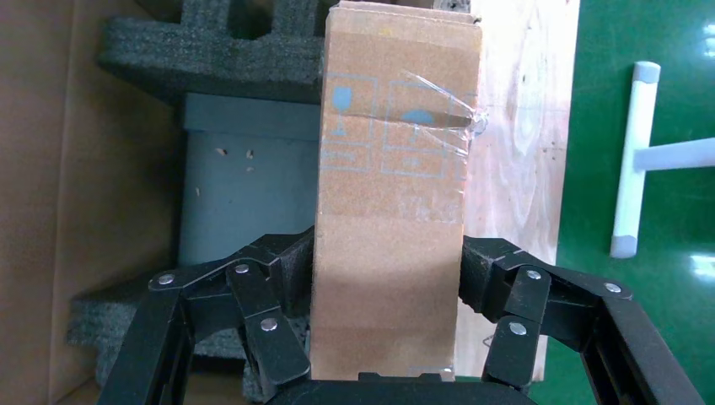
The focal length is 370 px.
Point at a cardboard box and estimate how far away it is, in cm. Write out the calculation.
Position in the image: (395, 122)
Edge pixels: (318, 189), (462, 197)
Size in pixels = √((462 - 318)² + (197 - 189)²) = 144 px
Physical size ≈ 4.9 cm
Depth = focal length · physical size / size in pixels = 370 · 4.9 / 144 = 12.6 cm
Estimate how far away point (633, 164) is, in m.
0.36
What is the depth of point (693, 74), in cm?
36.2
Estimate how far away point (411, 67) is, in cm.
12.0
